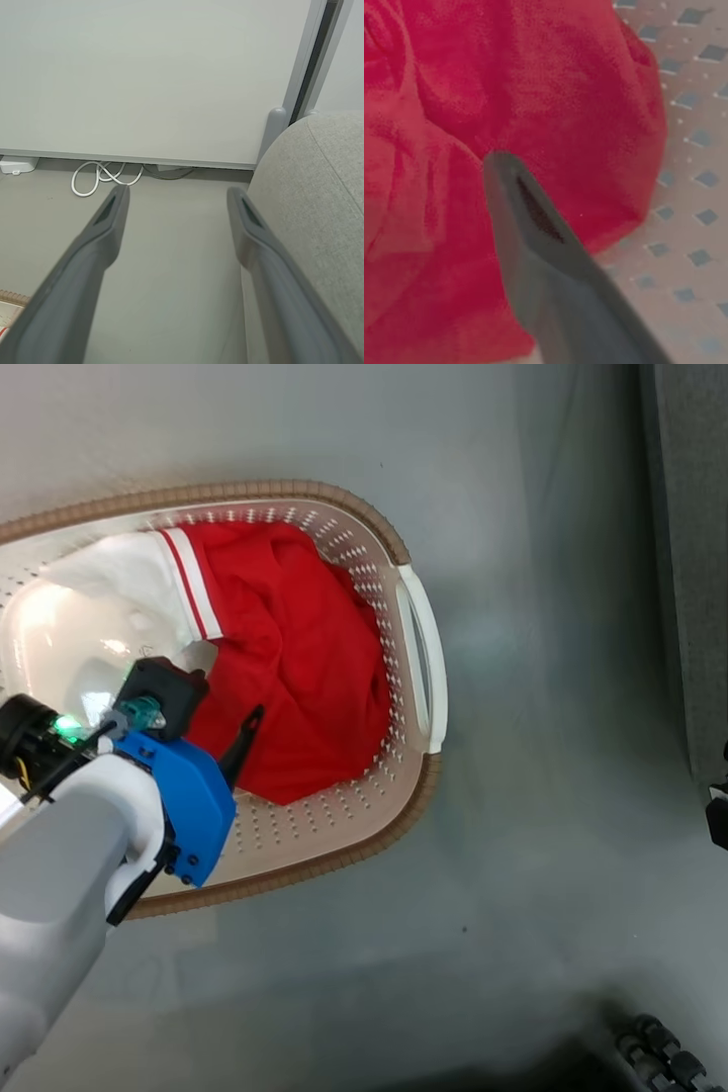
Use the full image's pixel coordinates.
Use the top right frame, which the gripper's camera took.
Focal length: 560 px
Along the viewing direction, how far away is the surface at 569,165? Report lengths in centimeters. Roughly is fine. 18 centimeters
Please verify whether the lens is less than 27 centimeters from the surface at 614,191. Yes
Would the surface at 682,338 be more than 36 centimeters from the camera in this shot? No
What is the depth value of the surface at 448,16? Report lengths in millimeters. 149 millimeters
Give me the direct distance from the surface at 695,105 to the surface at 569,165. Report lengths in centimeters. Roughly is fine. 4 centimeters
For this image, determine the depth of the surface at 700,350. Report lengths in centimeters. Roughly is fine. 17 centimeters
